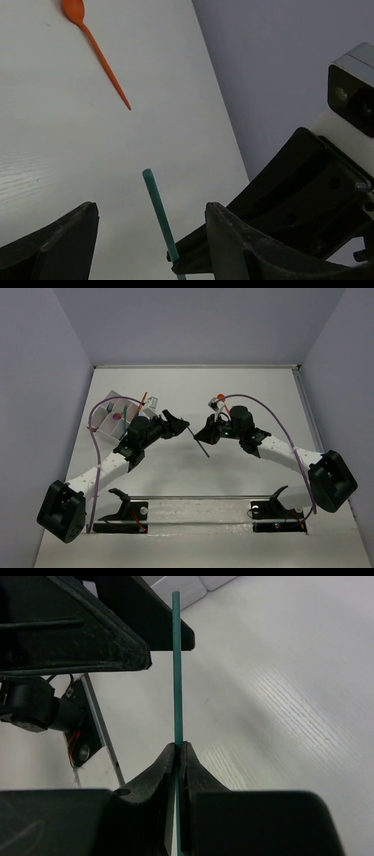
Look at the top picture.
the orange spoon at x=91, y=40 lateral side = left
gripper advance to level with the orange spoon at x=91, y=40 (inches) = 12.5
